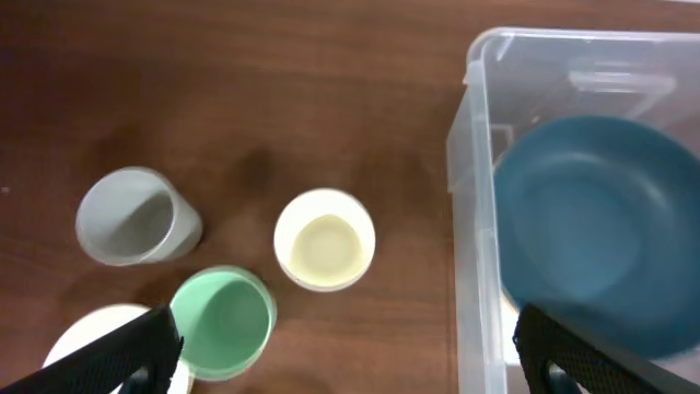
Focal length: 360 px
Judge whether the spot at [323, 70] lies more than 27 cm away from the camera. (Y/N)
Y.
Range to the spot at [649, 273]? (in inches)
12.6 in.
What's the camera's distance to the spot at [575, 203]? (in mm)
345 mm.
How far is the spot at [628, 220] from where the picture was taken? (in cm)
33.5 cm.
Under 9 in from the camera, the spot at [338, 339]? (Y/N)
N.
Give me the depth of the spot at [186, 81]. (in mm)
409 mm.
